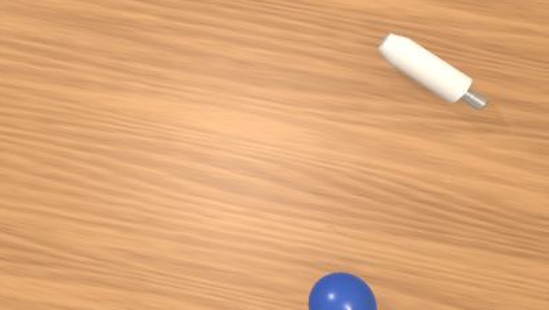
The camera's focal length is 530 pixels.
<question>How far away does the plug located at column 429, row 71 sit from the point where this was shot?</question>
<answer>roughly 23.2 cm</answer>
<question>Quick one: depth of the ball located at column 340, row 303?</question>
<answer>roughly 20.7 cm</answer>
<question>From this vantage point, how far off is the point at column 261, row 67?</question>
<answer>roughly 23.3 cm</answer>
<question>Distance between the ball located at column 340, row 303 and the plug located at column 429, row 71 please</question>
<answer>roughly 10.0 cm</answer>
